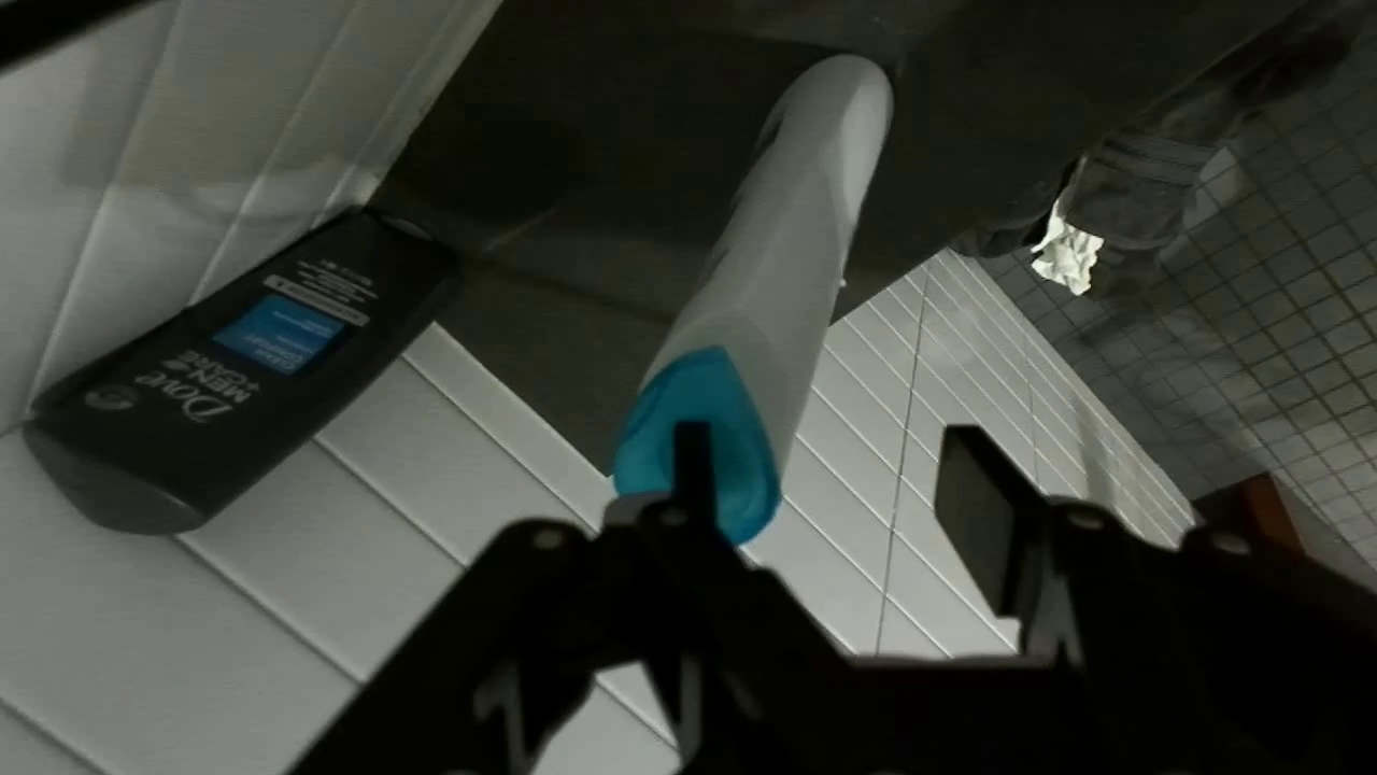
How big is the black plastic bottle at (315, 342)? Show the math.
Real span ≈ 20.9 cm
Opposite edges: (65, 492), (457, 258)
Span in the image = sqrt((457 - 65)^2 + (492 - 258)^2) = 457 px
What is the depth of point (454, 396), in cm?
45.6
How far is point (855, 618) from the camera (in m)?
0.594
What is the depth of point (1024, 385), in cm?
115.7
